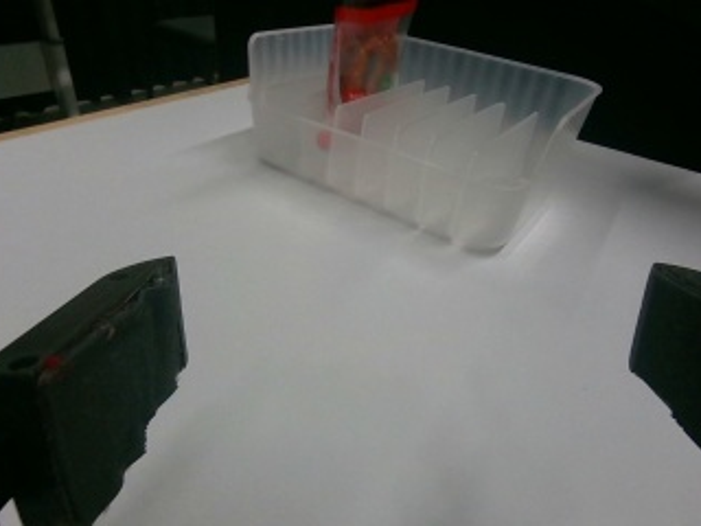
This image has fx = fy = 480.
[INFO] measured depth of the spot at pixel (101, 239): 284 millimetres
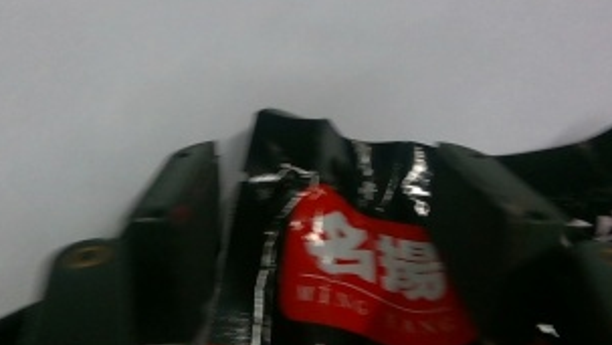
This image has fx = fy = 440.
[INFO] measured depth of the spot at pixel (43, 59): 127 millimetres
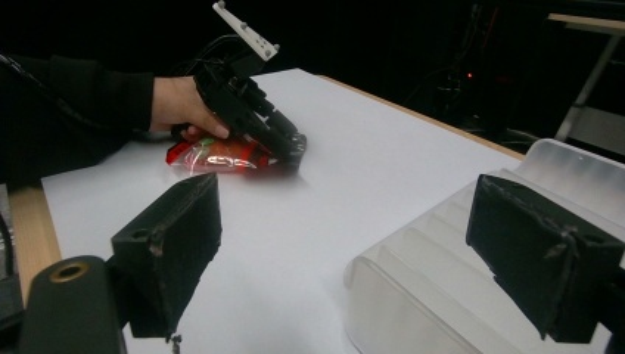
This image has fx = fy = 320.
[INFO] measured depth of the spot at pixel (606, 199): 252 millimetres
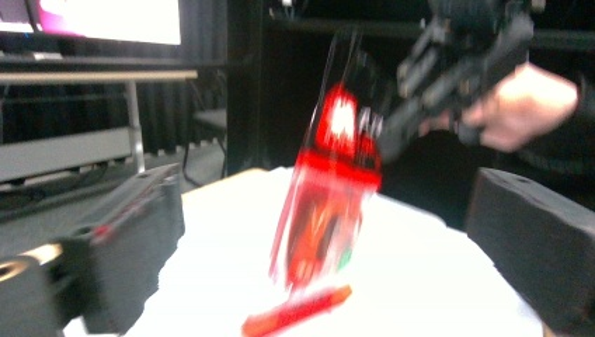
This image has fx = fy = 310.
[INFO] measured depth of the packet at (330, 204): 170 millimetres
